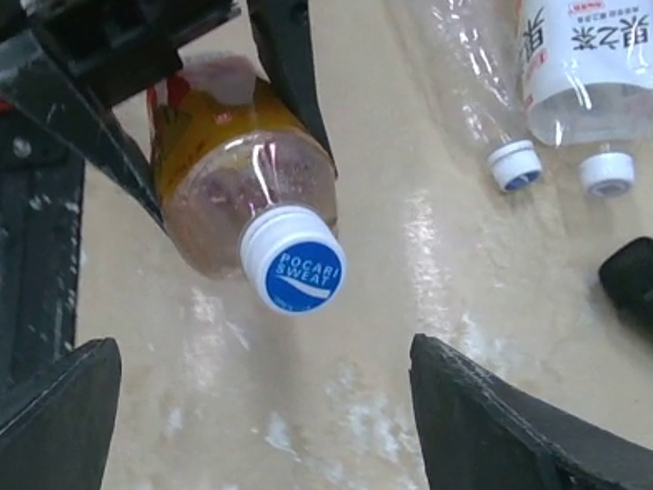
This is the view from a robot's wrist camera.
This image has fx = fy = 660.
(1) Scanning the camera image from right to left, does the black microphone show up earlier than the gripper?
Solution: yes
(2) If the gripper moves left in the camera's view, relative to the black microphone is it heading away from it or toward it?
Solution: away from it
